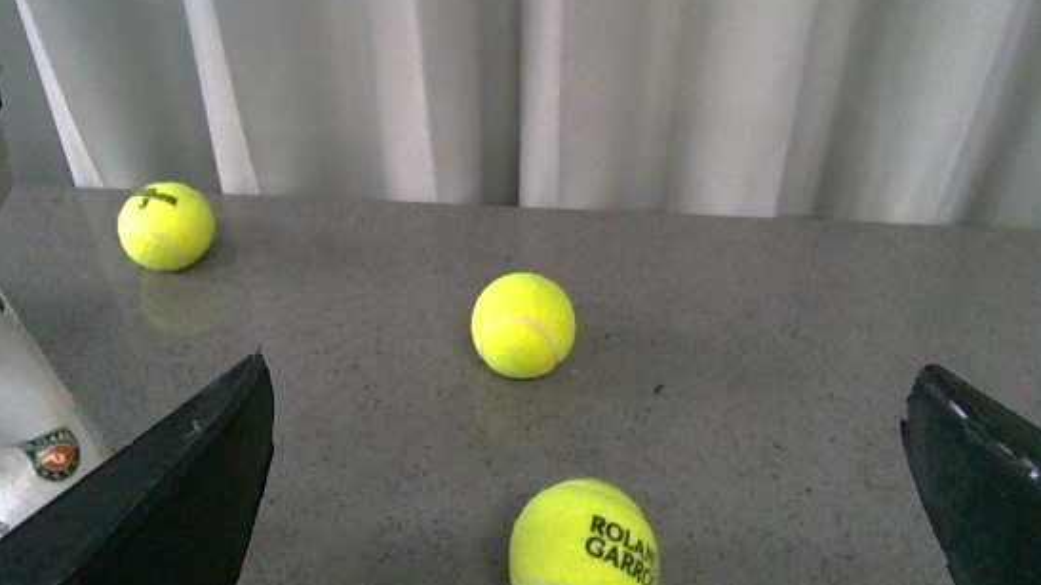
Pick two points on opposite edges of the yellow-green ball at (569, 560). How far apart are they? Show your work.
Actual size ≈ 6.6 cm
Endpoints: (510, 560), (659, 560)
Apparent size = 659 − 510 = 149 px
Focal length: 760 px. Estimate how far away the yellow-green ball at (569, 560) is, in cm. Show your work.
Distance = focal length × actual size / apparent size = 760 × 6.6 / 149 = 33.7 cm
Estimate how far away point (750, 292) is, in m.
0.582
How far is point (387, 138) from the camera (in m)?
0.682
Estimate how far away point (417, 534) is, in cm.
39.5
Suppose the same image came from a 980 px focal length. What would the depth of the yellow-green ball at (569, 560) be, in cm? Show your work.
Distance = focal length × actual size / apparent size = 980 × 6.6 / 149 = 43.4 cm
